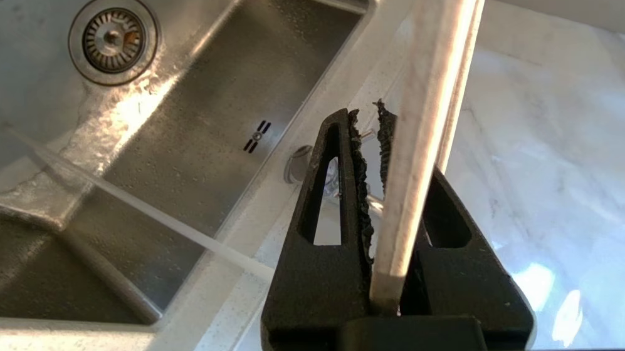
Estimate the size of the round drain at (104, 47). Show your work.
True size ≈ 11.5 cm
Endpoints: (80, 72), (145, 7)
Size in the image = √((145 - 80)² + (72 - 7)²) = 92 px
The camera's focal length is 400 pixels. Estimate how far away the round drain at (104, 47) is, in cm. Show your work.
Depth = focal length × true size / size in the image = 400 × 11.5 / 92 = 50.0 cm
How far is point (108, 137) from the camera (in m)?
0.536
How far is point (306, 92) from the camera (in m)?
0.554
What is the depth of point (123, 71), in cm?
52.5
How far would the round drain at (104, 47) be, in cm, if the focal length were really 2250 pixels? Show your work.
Depth = focal length × true size / size in the image = 2250 × 11.5 / 92 = 281.2 cm
